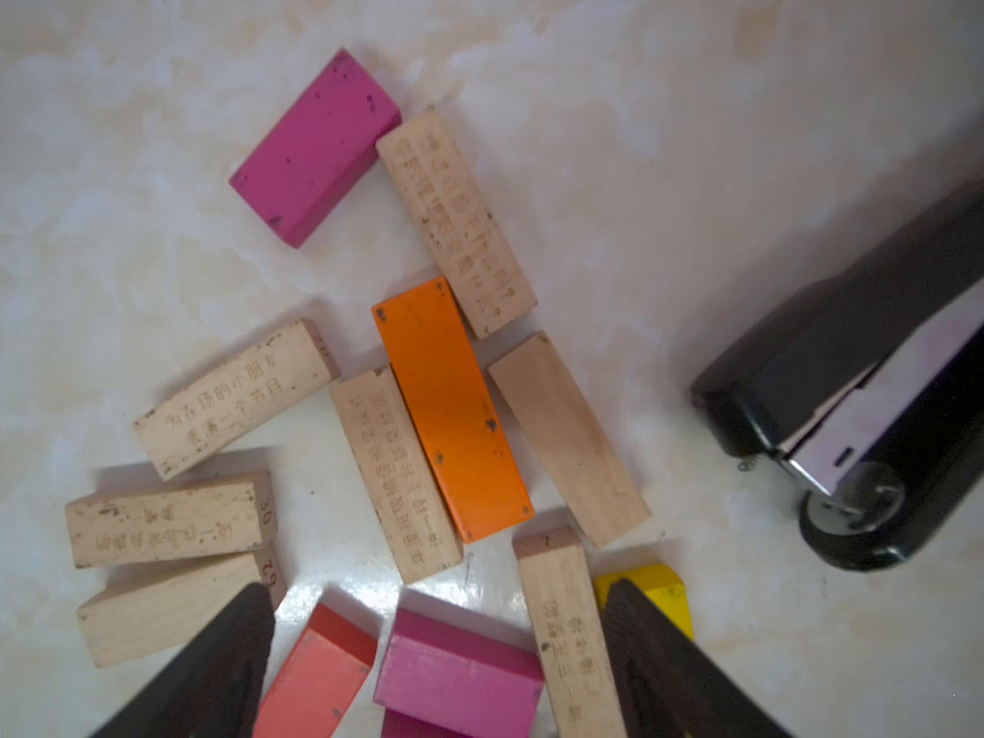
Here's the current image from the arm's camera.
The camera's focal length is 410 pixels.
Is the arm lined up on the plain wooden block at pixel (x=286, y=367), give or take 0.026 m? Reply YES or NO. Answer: NO.
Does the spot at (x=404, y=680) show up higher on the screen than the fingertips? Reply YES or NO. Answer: NO.
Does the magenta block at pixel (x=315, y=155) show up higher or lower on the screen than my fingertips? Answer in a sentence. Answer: In the frame, the magenta block at pixel (x=315, y=155) appears higher than the fingertips.
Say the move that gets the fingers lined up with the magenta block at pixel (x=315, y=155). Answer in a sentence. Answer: You'd go 0.04 m to the left and 0.09 m up.
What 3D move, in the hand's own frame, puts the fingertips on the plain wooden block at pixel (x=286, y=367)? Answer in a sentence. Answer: Using the gripper's own axes, the move from the fingertips to the plain wooden block at pixel (x=286, y=367) is 0.05 m to the left, 0.02 m up and 0.07 m forward.
